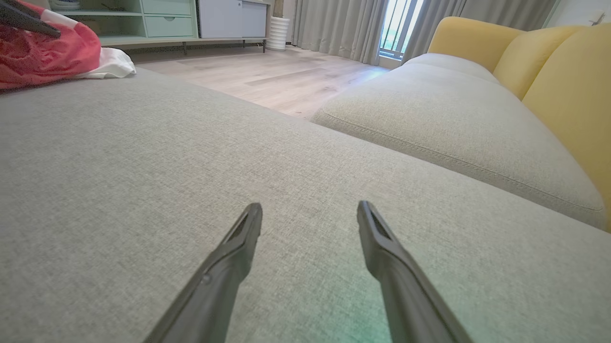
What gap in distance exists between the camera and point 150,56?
194.5 centimetres

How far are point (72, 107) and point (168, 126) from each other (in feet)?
0.371

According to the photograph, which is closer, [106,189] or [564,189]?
[106,189]

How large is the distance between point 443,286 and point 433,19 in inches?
143.13

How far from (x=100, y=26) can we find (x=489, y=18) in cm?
366.6

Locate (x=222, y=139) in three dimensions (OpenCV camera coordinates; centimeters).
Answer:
(-7.6, -4.7, 21.6)

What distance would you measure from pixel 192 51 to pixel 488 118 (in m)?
2.669

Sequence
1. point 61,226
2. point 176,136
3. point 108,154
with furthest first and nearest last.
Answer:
1. point 176,136
2. point 108,154
3. point 61,226

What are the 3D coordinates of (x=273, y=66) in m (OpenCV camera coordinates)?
(-0.315, -1.207, 2.272)

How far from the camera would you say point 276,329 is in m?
0.098

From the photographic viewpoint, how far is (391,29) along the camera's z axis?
3089 mm

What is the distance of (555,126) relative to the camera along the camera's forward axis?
26.48 inches

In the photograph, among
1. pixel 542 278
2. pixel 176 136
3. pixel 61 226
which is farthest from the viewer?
pixel 176 136

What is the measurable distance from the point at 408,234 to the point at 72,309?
17.6 cm

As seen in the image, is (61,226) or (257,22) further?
(257,22)

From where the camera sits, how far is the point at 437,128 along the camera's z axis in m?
0.427

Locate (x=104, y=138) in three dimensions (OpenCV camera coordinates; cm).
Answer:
(-16.7, -4.3, 19.1)

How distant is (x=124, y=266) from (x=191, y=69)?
2114 millimetres

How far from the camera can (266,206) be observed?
0.152 m

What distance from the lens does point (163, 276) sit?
0.354 ft

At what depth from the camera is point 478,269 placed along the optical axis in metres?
0.139

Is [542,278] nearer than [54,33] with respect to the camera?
Yes

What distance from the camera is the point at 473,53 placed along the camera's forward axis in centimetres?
200.0
